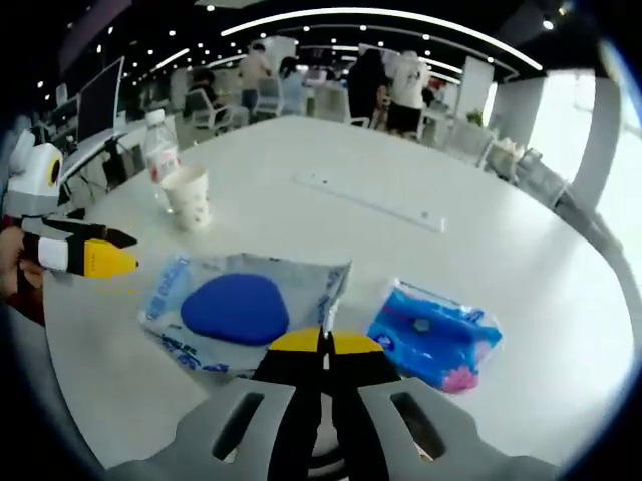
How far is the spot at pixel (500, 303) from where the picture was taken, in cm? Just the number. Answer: 21.2
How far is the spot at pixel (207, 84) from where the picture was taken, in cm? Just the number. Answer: 165.5
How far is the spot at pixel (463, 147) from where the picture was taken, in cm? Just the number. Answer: 151.9
